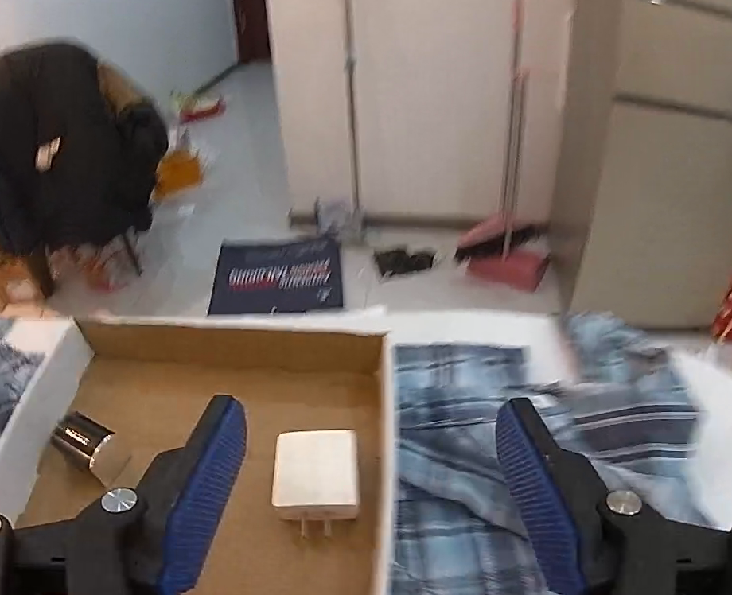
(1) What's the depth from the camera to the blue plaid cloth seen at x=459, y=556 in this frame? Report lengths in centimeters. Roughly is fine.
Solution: Around 24 cm.
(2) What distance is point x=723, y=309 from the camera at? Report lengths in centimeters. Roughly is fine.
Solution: Maybe 122 cm.
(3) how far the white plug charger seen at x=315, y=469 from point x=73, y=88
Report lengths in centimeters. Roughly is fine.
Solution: I'd say 133 cm.
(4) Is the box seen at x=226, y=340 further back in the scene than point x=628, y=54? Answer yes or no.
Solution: No
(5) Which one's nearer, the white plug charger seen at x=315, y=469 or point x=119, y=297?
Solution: Going with the white plug charger seen at x=315, y=469.
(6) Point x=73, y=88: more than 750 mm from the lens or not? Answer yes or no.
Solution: Yes
